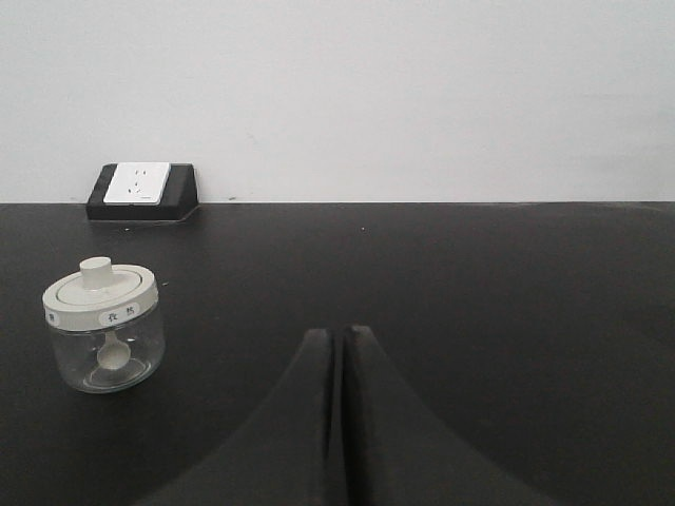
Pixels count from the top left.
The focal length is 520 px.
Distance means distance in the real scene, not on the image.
(1) What's the as-the-crow-flies distance from point (x=103, y=330) to point (x=61, y=404)? A rough figure will do. Don't use digits.
Solution: Eight centimetres.
(2) Figure out whether point (x=652, y=349) or point (x=631, y=412) is nearer the camera.
Solution: Point (x=631, y=412).
(3) When you look at this picture and think about how far things are from the camera, which would you say is nearer, point (x=242, y=20) or point (x=288, y=325)?
Solution: Point (x=288, y=325).
(4) 30 centimetres: is point (x=103, y=330) farther than that from the camera? (Y/N)
Solution: Y.
(5) How far from the camera would you say point (x=73, y=66) is? A rough figure will do. Don't use digits.
Solution: Eighty-two centimetres.
(6) Are the camera and point (x=61, y=404) separated by more than 18 centimetres? (Y/N)
Solution: Y.
